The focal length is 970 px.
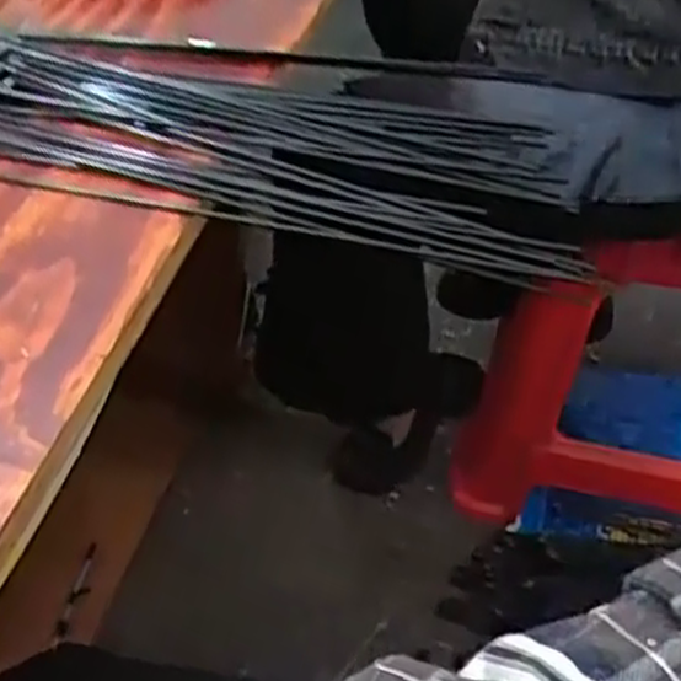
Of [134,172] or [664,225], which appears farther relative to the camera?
[664,225]

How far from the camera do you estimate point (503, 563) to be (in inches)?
46.08

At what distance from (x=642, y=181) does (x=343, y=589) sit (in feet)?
2.381

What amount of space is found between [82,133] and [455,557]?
3.042 ft

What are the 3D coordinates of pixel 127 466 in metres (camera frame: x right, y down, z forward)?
(-0.279, 0.165, 1.263)

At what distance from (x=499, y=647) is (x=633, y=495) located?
919mm

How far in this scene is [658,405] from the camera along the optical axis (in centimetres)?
127.2

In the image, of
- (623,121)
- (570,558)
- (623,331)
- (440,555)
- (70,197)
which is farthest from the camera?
(623,331)

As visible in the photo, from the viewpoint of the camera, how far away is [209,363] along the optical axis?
4.216 feet

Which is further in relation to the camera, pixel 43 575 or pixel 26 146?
pixel 43 575

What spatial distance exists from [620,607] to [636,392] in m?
1.002

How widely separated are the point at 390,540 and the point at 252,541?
184 mm

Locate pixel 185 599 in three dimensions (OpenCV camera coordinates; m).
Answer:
(-0.190, 0.316, 1.182)

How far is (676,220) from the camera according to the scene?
0.824m

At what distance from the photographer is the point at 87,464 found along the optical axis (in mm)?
1251

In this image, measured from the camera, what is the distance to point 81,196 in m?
0.466

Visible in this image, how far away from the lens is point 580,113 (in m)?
0.816

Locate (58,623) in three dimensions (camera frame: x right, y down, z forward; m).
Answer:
(-0.345, 0.347, 1.176)

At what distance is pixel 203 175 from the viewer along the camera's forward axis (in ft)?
1.585

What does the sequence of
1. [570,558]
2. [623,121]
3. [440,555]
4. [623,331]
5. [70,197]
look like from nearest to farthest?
1. [70,197]
2. [623,121]
3. [570,558]
4. [440,555]
5. [623,331]

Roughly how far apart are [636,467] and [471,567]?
8.95 inches

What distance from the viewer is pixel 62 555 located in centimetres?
123.7

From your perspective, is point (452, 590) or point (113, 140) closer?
point (113, 140)
